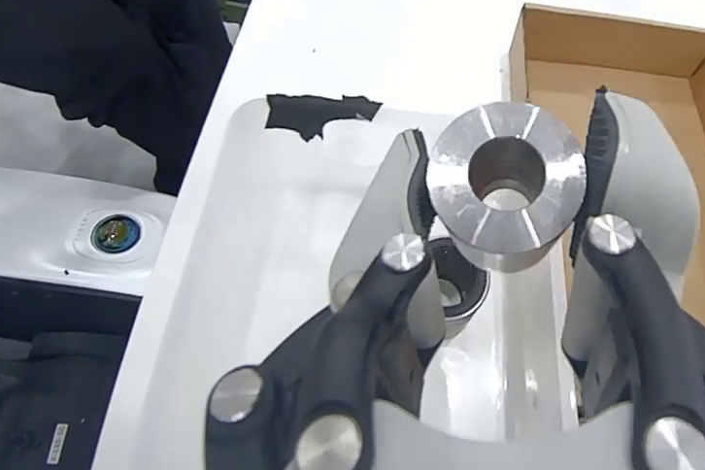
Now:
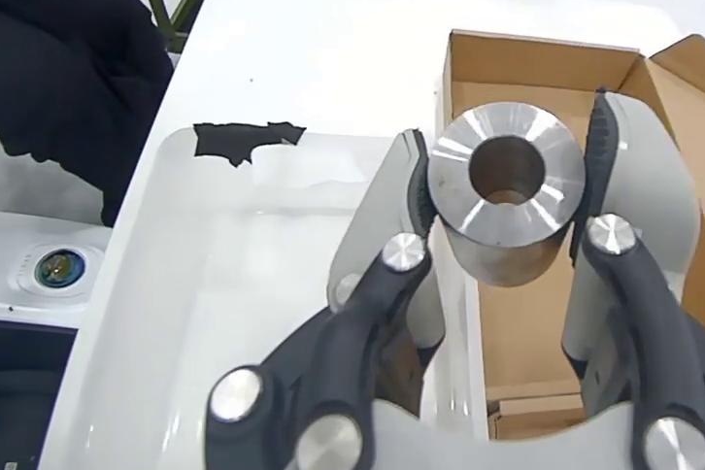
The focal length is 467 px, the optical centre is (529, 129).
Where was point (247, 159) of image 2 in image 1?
[318, 134]
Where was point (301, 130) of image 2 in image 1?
[377, 105]
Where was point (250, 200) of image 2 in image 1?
[317, 176]
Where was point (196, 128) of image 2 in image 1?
[269, 99]
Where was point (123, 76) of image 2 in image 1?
[180, 43]
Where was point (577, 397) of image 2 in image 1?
hidden
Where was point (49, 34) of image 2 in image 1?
out of view
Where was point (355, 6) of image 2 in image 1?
out of view
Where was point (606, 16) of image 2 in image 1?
out of view
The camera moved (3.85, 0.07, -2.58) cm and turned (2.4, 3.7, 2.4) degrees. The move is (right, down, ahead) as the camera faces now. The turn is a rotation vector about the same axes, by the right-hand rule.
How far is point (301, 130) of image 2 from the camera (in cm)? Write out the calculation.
Match in image 1: (377, 105)
Lens distortion: small
Without the rotation = (377, 105) rotated by (-2.4, -3.7, -2.4) degrees = (343, 131)
Disparity in x = 343 - 301 = 42 px
Pixels from centre = 343 - 529 = -186 px
Depth = (focal length × move right - pixels from centre × move ahead) / disparity = (467 × 3.85 - (-186) × (-2.58)) / 42 = (1797.95 - 479.88) / 42 = 1318.07 / 42 = 31.4 cm
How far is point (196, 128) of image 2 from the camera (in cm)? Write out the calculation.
Match in image 1: (269, 99)
Lens distortion: too large to triangulate
Depth by eye ≈ 29.0 cm
